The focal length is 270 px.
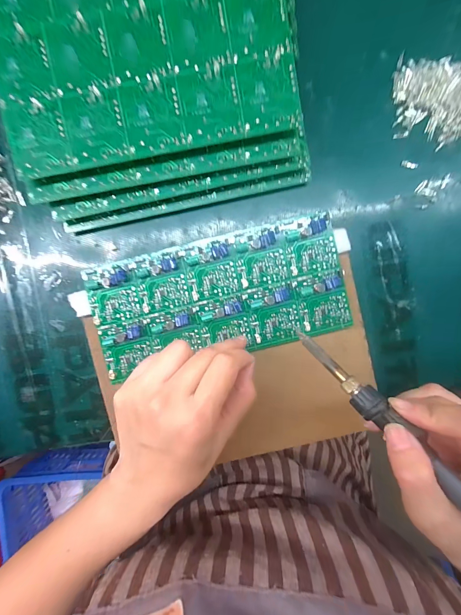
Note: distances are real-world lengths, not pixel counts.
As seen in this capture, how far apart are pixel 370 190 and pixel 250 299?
152 mm

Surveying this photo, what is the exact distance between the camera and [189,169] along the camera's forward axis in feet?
0.74

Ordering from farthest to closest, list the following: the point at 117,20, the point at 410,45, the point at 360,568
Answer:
the point at 410,45 > the point at 117,20 > the point at 360,568

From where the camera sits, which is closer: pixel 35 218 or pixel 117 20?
pixel 117 20

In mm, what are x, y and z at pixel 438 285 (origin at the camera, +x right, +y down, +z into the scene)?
(197, -20, 261)

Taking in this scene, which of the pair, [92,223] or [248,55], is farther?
[92,223]

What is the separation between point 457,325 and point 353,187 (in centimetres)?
16.7

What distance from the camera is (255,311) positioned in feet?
0.81

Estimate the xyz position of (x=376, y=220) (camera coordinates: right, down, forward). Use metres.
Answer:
(0.136, -0.081, 0.258)

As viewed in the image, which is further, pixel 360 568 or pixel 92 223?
pixel 92 223

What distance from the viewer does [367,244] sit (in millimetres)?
261

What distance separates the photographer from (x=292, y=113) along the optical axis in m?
0.21

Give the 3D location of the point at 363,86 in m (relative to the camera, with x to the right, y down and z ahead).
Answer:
(0.120, -0.199, 0.252)

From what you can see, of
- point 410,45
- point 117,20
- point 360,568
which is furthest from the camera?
point 410,45

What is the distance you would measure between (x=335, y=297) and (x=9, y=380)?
0.32 metres

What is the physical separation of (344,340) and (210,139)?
0.21 m

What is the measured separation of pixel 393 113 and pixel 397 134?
0.72 inches

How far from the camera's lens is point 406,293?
262mm

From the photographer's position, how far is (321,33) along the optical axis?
0.821ft

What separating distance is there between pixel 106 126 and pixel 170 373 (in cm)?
19.6

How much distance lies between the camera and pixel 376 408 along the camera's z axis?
0.586 ft

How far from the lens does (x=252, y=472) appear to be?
0.28 metres

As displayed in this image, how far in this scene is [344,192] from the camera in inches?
10.26
